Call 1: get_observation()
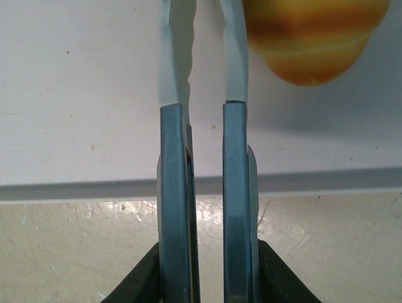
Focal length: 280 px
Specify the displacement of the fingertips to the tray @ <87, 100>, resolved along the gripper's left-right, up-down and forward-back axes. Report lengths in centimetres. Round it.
That's 7 cm to the left, 3 cm up and 9 cm forward.
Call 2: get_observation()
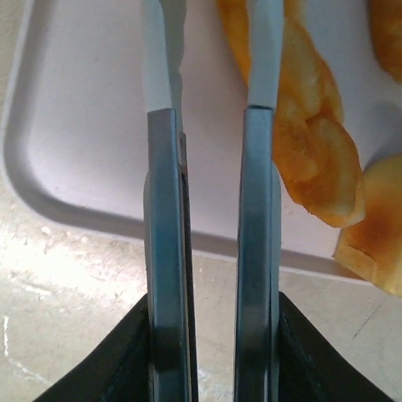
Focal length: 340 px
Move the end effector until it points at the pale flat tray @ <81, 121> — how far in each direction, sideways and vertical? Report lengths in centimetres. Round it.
The offset is 6 cm to the left and 3 cm up.
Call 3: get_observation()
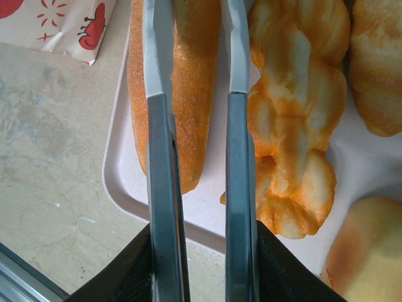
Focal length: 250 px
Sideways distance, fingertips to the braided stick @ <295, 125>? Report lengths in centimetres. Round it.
It's 6 cm to the right.
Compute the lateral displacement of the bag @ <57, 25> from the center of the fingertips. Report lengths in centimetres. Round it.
My estimate is 10 cm to the left.
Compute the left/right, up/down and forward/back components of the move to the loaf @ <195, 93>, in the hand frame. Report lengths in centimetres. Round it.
Travel 1 cm to the left, 3 cm up and 8 cm forward.
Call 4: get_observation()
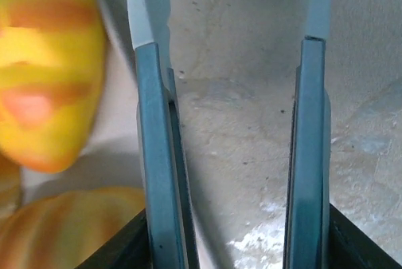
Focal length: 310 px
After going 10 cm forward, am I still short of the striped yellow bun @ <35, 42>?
no
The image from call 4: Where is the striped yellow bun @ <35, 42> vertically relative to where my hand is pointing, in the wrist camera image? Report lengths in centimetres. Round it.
Moving 4 cm up aligns it.
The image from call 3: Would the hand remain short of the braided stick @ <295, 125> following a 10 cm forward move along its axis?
no
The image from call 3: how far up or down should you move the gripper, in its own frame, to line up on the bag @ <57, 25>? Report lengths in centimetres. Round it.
A correction of 7 cm up.
